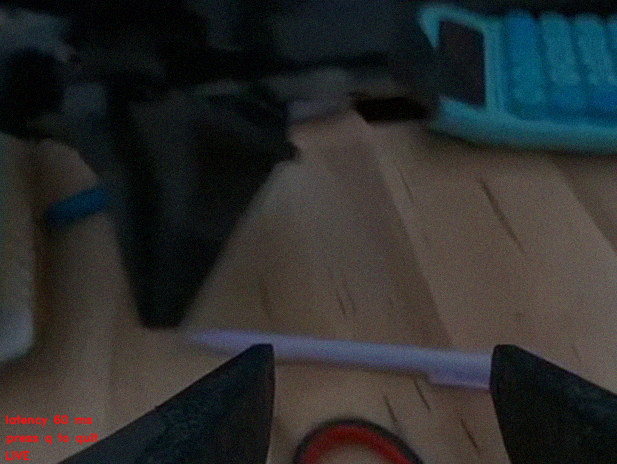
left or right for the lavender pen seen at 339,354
left
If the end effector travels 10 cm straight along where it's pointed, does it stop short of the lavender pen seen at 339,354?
nope
